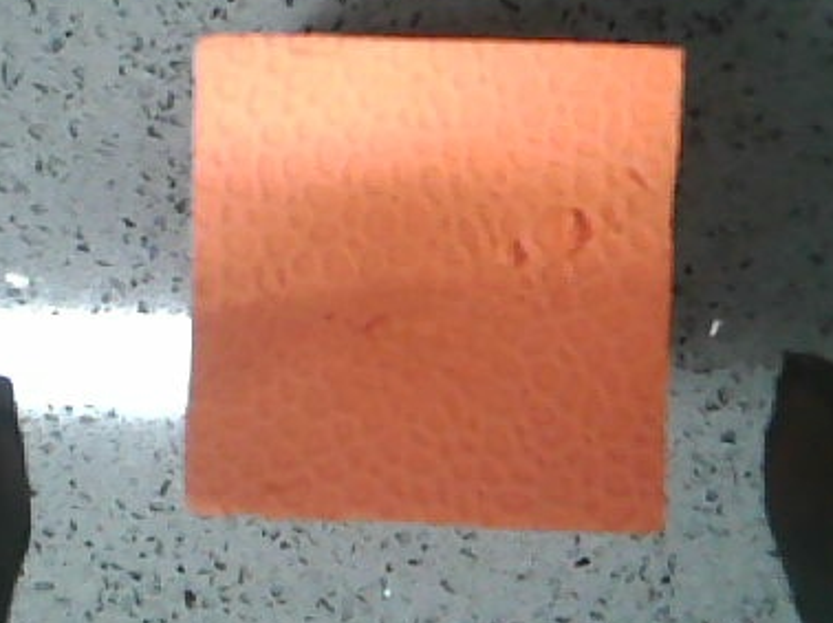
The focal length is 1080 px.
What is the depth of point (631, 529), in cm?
13.5
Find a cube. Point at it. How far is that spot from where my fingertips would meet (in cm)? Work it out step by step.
Where the fingertips would meet: at (421, 450), depth: about 11.7 cm
Cube: at (437, 278), depth: about 13.3 cm
Ahead = object depth - fingertip depth = 13.3 - 11.7 = 1.6 cm
Right of the fingertips: about 0.2 cm
Down from the fingertips: about -1.6 cm
Total distance = sqrt(ahead^2 + right^2 + down^2) = sqrt(1.6^2 + 0.2^2 + (-1.6)^2) = 2.3 cm
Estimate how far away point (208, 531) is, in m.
0.20
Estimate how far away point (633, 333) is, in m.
0.13
